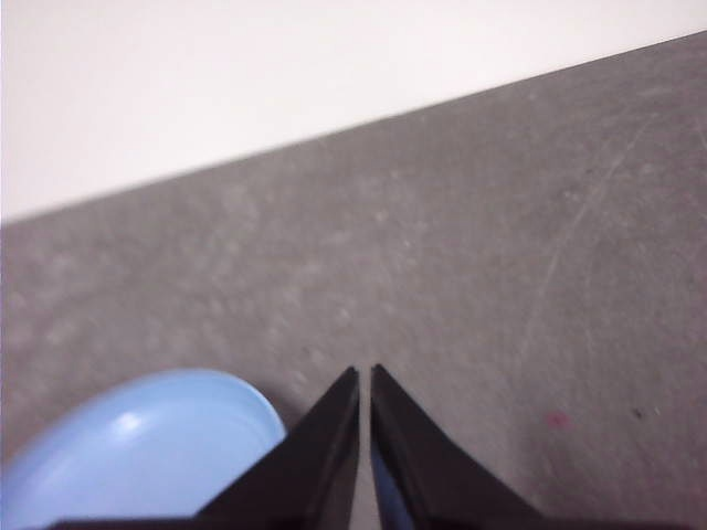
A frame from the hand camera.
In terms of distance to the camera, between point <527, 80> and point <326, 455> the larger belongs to point <527, 80>.
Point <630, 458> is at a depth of 9.0 inches.
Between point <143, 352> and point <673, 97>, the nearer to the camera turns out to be point <143, 352>.
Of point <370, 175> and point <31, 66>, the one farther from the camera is point <31, 66>.
